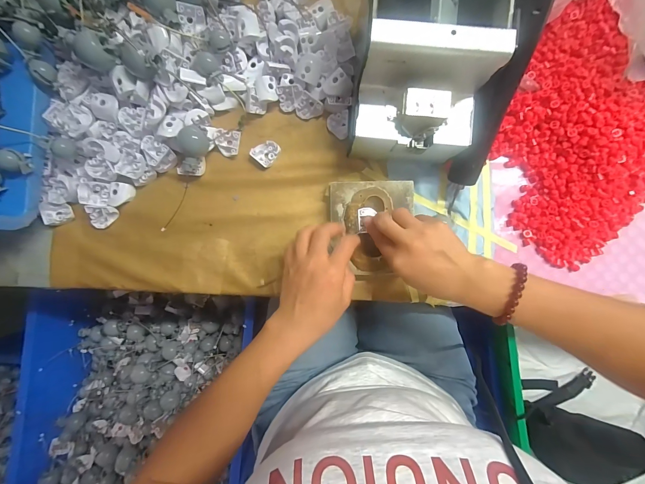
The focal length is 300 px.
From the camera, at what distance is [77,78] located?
0.371m

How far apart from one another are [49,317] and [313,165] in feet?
1.953

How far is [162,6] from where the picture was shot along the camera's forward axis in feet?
1.133

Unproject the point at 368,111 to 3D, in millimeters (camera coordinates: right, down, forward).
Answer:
(48, -140, 320)

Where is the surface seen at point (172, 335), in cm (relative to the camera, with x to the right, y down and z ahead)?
(-31.4, 19.4, 60.9)

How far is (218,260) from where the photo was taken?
0.390 metres

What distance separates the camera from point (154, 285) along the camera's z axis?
1.265 feet

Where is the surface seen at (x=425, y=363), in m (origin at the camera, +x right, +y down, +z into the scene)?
(0.149, 0.178, 0.438)

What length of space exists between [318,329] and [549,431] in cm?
67.3

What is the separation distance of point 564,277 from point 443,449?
317 mm

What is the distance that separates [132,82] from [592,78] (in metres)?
0.560

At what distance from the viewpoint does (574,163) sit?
382 millimetres

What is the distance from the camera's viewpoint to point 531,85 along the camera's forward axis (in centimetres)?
37.6

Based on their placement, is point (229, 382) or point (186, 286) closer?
point (229, 382)

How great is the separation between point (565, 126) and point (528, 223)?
126 millimetres

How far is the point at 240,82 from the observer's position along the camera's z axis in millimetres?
373

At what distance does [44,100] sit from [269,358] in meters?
0.419

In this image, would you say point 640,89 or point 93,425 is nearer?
point 640,89

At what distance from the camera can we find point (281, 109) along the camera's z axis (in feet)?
1.295

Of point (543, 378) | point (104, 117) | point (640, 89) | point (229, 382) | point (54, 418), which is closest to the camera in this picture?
point (229, 382)

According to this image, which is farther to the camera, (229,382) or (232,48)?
(232,48)

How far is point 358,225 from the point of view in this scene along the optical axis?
1.184 ft

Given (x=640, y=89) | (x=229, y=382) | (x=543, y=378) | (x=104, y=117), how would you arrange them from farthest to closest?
(x=543, y=378), (x=640, y=89), (x=104, y=117), (x=229, y=382)
